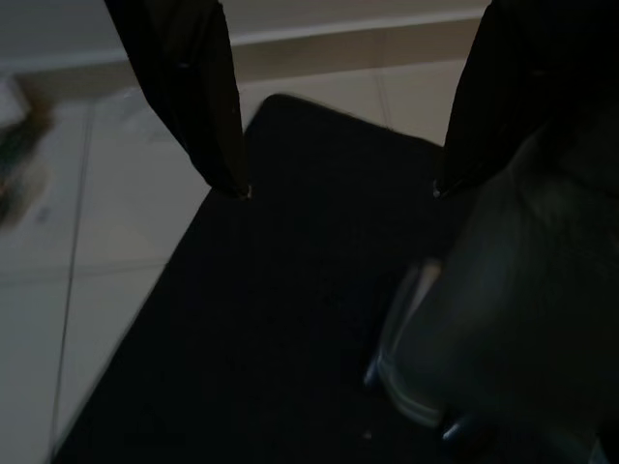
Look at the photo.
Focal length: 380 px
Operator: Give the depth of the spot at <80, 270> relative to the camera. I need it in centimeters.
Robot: 64.3
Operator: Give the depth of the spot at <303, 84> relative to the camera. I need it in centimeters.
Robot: 81.3
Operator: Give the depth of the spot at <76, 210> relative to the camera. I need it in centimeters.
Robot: 70.2
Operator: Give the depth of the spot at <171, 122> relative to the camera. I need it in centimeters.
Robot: 7.9
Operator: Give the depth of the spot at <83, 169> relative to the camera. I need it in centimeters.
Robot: 74.4
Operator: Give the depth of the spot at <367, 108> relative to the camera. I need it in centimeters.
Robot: 79.4
